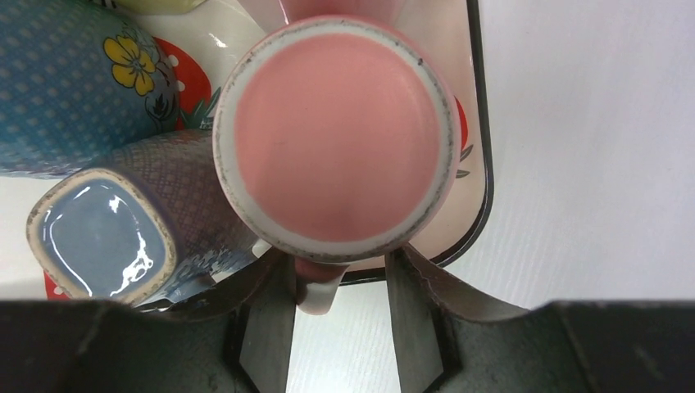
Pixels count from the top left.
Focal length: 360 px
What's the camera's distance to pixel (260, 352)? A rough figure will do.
Pixel (260, 352) lies at roughly 7 centimetres from the camera.
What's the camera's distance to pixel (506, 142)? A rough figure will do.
Pixel (506, 142) lies at roughly 18 centimetres from the camera.
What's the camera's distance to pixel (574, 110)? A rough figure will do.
Pixel (574, 110) lies at roughly 18 centimetres from the camera.
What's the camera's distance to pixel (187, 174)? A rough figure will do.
Pixel (187, 174) lies at roughly 12 centimetres from the camera.
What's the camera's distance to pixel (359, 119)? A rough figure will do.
Pixel (359, 119) lies at roughly 8 centimetres from the camera.
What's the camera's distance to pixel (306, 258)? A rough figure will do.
Pixel (306, 258) lies at roughly 9 centimetres from the camera.
